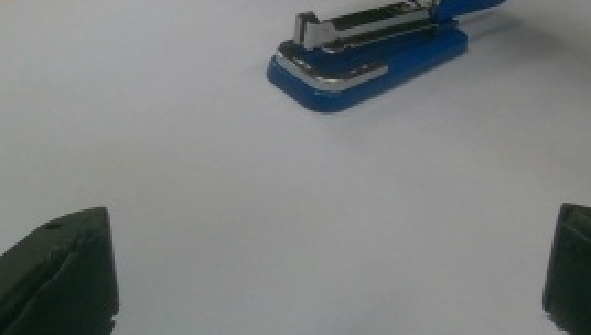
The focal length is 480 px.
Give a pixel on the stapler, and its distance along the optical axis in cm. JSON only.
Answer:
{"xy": [395, 36], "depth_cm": 28.6}

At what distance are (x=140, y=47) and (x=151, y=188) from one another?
5.15 inches

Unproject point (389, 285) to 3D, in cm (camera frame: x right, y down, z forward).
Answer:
(3.5, 4.4, 17.7)

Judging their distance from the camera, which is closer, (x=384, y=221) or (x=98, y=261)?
(x=98, y=261)

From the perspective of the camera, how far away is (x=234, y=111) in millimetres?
255

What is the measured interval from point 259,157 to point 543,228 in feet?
0.424

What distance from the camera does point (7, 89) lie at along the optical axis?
0.257m

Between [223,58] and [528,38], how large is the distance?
0.214 metres

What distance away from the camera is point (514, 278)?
184 mm

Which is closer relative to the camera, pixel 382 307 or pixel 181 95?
pixel 382 307

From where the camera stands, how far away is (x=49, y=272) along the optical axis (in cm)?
6.8

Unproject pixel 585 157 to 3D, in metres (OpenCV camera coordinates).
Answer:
(0.147, -0.005, 0.246)

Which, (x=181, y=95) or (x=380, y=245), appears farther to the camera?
(x=181, y=95)

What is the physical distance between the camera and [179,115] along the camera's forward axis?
24.9cm

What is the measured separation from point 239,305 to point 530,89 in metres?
0.226

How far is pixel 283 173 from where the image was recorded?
22.1 cm

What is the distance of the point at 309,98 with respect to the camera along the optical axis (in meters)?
0.257

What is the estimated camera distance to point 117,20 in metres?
0.326
